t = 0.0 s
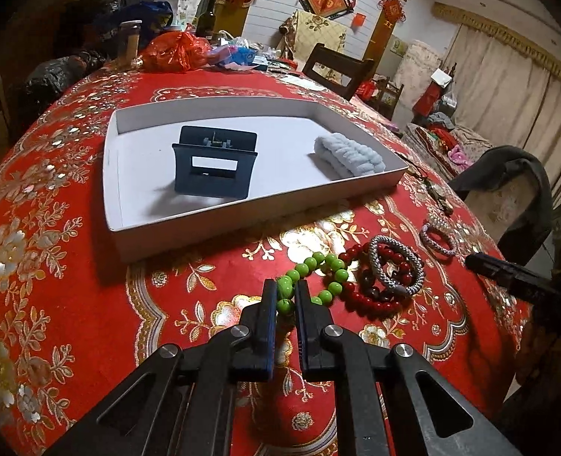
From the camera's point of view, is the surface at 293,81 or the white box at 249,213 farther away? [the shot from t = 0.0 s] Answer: The surface at 293,81.
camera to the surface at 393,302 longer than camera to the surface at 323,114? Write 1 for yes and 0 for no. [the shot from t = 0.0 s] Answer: 0
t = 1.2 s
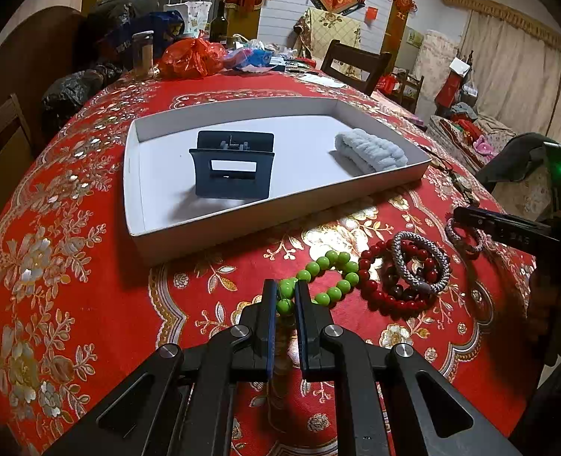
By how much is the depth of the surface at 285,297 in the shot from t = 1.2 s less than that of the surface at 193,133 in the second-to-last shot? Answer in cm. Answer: 3.5 cm.
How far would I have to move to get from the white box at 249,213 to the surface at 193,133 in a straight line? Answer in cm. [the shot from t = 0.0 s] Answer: Roughly 8.1 cm.
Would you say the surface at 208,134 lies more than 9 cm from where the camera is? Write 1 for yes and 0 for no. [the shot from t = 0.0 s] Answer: 1
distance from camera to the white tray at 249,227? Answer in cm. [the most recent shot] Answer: Roughly 16.1 cm.
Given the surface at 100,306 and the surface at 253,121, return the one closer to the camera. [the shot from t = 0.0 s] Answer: The surface at 100,306.
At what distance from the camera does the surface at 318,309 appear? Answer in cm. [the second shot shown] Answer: Roughly 9.2 cm.
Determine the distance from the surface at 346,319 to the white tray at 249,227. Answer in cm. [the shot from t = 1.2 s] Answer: Roughly 9.1 cm.
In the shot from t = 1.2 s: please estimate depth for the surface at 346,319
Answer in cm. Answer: Roughly 13.3 cm.
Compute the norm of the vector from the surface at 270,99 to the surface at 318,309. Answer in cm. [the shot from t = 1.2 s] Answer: Roughly 31.6 cm.
